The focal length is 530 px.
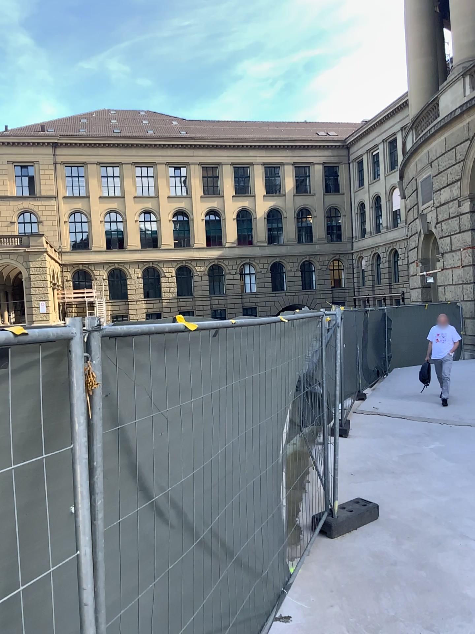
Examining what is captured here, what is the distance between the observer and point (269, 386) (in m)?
3.82

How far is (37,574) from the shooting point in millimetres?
1713

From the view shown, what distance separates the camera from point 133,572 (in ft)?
5.68

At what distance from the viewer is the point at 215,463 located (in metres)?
3.04

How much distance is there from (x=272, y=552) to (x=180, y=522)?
1.52 meters

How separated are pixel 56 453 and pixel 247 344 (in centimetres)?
151

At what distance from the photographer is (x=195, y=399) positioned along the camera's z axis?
2.45 m

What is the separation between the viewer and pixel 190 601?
2.58m

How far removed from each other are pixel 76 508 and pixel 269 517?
2506 millimetres

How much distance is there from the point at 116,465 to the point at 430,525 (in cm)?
359

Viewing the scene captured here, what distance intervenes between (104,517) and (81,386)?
702mm

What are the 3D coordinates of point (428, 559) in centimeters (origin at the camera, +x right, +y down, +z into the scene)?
(147, 192, 404)

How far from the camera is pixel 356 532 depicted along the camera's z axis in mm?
4527

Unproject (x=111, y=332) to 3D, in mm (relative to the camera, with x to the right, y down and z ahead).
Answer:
(-398, 69, 1674)

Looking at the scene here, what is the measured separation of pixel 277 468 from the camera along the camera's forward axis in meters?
4.05

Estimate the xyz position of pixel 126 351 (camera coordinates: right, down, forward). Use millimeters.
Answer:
(-382, 144, 1822)

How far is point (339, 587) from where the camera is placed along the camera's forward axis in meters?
3.71
